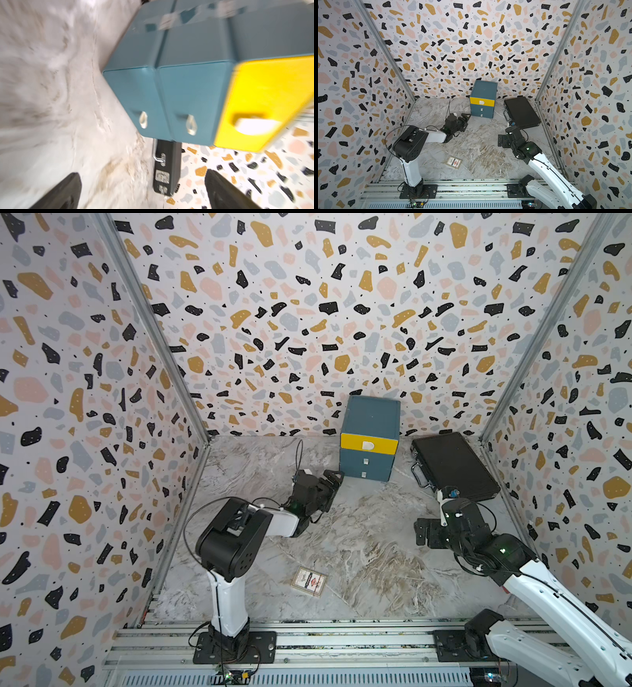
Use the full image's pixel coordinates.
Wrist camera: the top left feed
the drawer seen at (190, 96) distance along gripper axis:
7.3 cm
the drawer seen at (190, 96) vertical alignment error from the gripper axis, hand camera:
up by 2.9 cm
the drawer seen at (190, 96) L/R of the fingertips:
right
